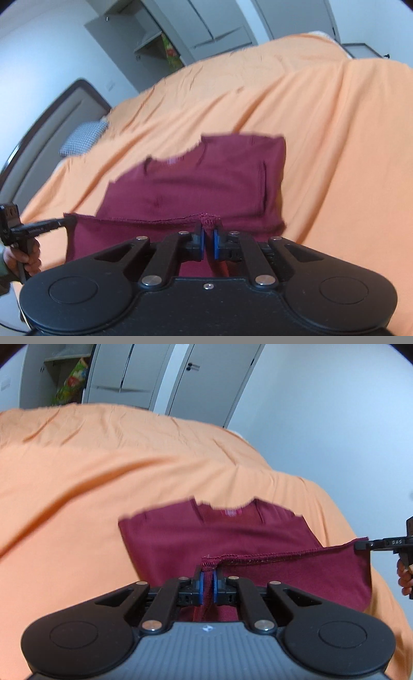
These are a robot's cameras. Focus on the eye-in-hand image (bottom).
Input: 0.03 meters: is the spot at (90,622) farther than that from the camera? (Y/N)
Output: Y
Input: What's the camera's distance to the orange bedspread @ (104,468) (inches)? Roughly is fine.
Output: 13 inches
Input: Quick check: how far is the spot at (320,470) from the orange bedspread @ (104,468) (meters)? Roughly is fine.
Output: 1.74 meters
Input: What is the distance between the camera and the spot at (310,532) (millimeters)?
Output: 457 millimeters
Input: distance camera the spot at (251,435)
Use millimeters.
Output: 2433 millimeters
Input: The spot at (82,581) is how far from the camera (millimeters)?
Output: 198 millimeters
